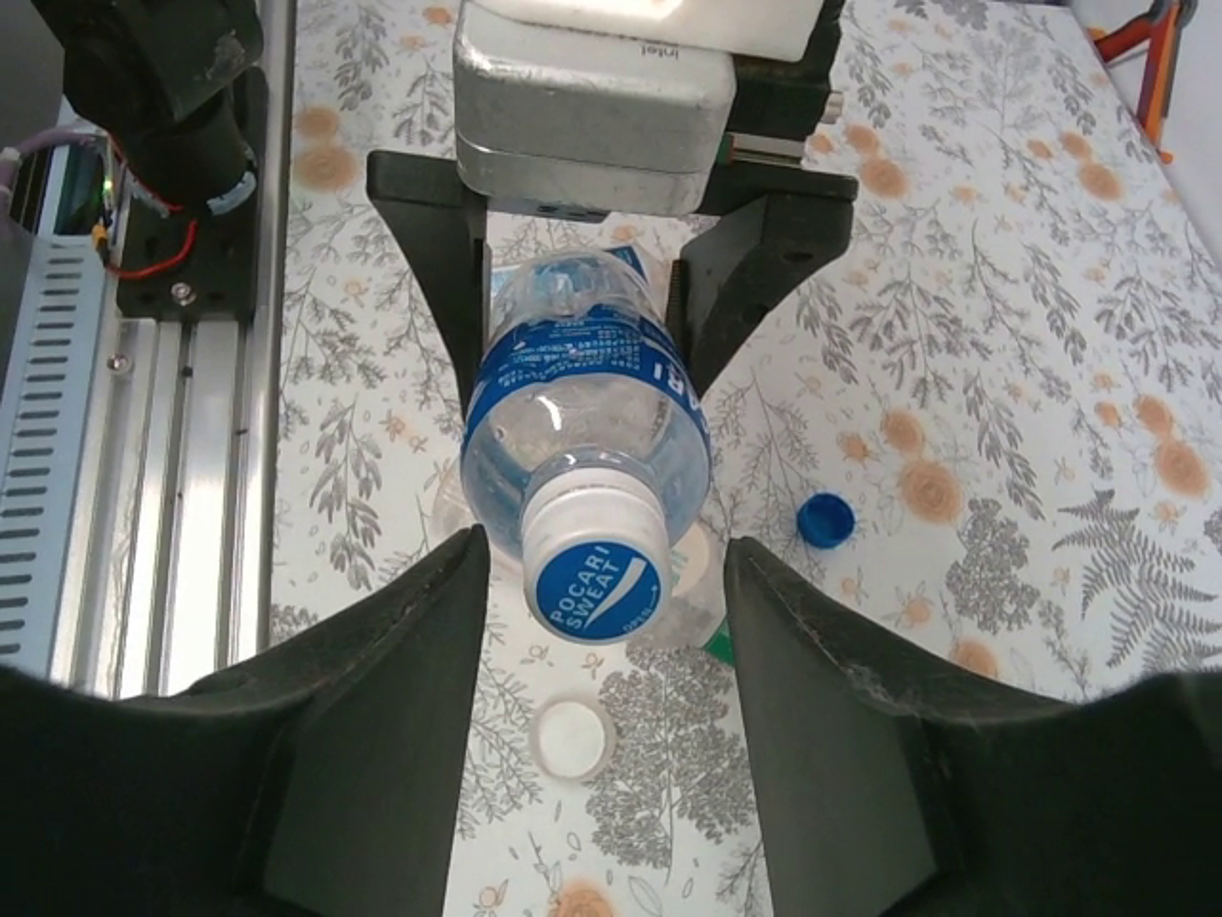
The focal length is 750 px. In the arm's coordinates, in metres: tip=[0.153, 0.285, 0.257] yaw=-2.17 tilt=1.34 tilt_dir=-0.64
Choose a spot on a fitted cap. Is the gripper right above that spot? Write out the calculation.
Fitted cap: pixel (596, 583)
Going straight down, the gripper lands at: (605, 552)
Gap right in the picture ≈ -0.002 m
Gap up in the picture ≈ -0.008 m
Picture right, in the arm's axes = (cos(yaw), sin(yaw)) = (cos(-2.17), sin(-2.17)) = (-0.564, -0.826)
Picture up, in the arm's axes = (-sin(yaw), cos(yaw)) = (0.826, -0.564)
Move = gap right × picture right + gap up × picture up = -0.002 × (-0.564, -0.826) + (-0.008) × (0.826, -0.564) = (-0.005, 0.006) m
Target = tip + move = (0.153, 0.285) + (-0.005, 0.006) = (0.148, 0.291) m
Length of the move = √((-0.005)² + 0.006²) = 0.008 m
Lined up (within 0.02 m)? 0.008 < 0.02, so yes
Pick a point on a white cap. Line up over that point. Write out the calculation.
White cap: pixel (573, 736)
Going straight down, the gripper lands at: (605, 552)
Gap right in the picture ≈ 0.027 m, after correcting for the viewing angle (in raw pixels, the point is left of the landing spot)
Gap up in the picture ≈ -0.006 m
Picture right, in the arm's axes = (cos(yaw), sin(yaw)) = (cos(-2.17), sin(-2.17)) = (-0.564, -0.826)
Picture up, in the arm's axes = (-sin(yaw), cos(yaw)) = (0.826, -0.564)
Move = gap right × picture right + gap up × picture up = 0.027 × (-0.564, -0.826) + (-0.006) × (0.826, -0.564) = (-0.020, -0.019) m
Target = tip + move = (0.153, 0.285) + (-0.020, -0.019) = (0.133, 0.266) m
Length of the move = √((-0.020)² + (-0.019)²) = 0.028 m
Lined up to begin with (within 0.02 m)? 0.028 ≥ 0.02, so no
